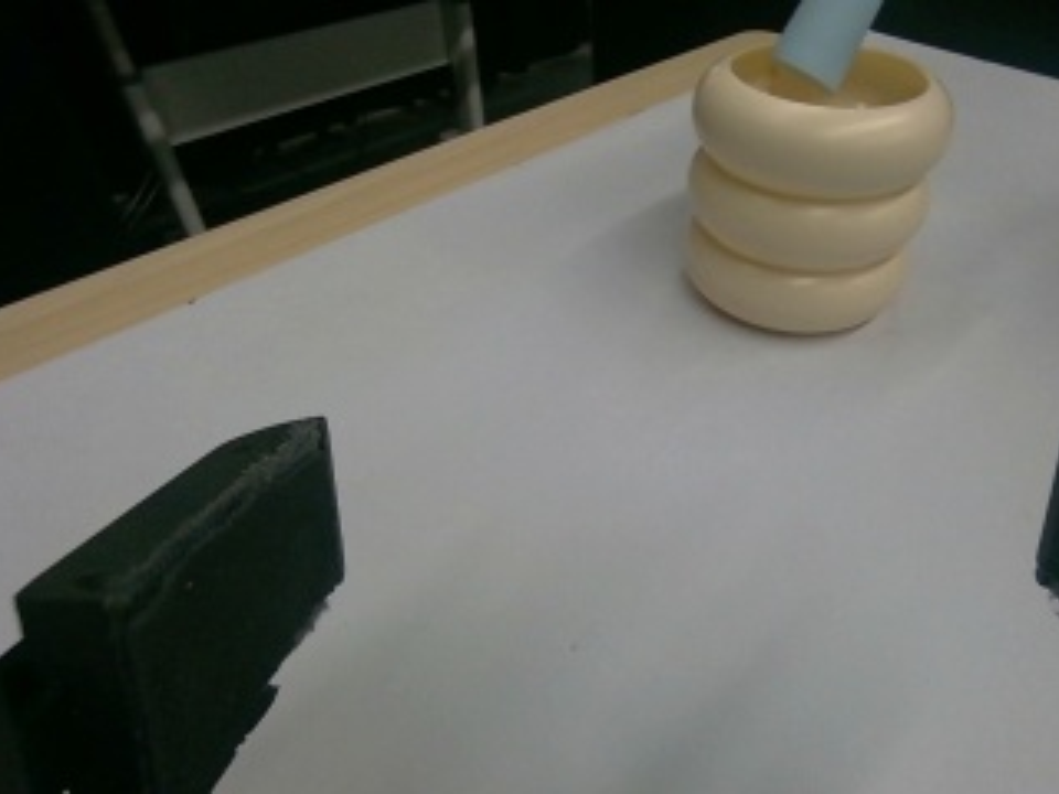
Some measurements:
How broad is the cream holder (m)?
Answer: Something like 0.095 m.
I'd like the distance from the camera to the cream holder. Give it in m.
Answer: The camera is 0.262 m from the cream holder.
